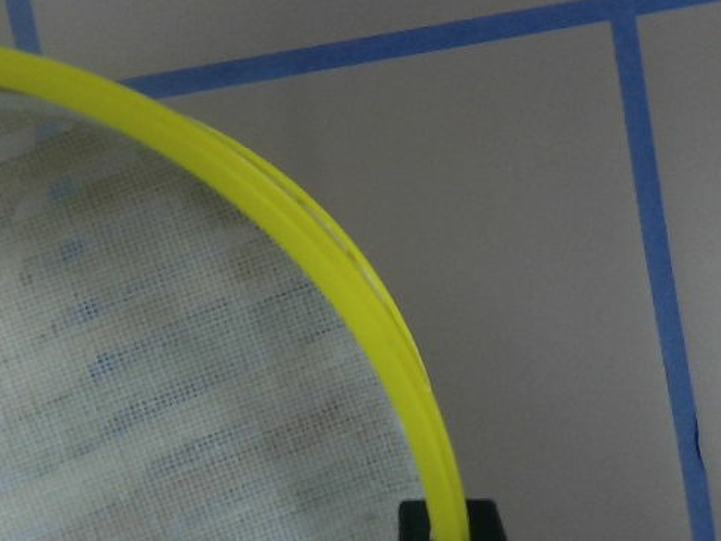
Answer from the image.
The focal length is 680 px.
### Estimate how far pixel (258,39) lies from pixel (498,113) in the physical scene. (in cm) A rough figure will do.
10

### depth of pixel (521,276)
(in cm) A rough figure will do.
28

### From where this photo was taken, how far away is pixel (258,39), in cm? A rough figure will do.
28

